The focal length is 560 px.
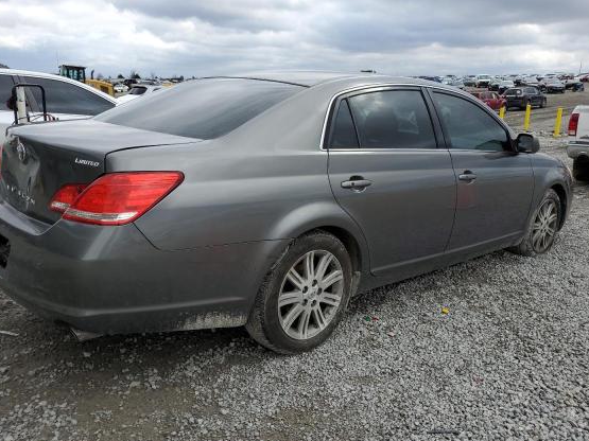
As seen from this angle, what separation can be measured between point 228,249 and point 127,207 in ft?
1.65

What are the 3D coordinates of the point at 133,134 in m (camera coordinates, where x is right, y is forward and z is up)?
(-0.82, 2.86, 0.44)

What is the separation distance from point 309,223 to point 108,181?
1.02 m

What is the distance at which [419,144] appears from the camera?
12.1ft

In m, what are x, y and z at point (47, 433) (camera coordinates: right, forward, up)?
(-1.06, 2.41, -0.91)

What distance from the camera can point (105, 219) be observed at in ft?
7.76

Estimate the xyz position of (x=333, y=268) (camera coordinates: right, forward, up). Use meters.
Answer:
(0.22, 3.16, -0.27)

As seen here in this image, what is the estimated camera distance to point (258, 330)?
2917 mm

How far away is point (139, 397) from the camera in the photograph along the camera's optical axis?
2712mm

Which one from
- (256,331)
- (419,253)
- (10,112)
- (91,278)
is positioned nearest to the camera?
(91,278)

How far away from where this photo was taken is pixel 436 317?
372 centimetres

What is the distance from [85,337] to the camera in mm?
2527

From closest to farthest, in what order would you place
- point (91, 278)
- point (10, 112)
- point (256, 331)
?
point (91, 278) < point (256, 331) < point (10, 112)

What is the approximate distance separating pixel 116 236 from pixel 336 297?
1.37m

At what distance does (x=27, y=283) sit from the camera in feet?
8.41

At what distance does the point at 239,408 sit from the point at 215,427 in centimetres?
18

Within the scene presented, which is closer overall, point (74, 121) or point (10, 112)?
point (74, 121)

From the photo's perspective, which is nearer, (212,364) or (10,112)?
(212,364)

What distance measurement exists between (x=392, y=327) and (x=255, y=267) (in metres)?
1.24

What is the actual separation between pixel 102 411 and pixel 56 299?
0.57 metres

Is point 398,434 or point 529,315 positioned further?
point 529,315

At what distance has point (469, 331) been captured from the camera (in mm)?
3533

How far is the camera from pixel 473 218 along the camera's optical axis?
13.2ft
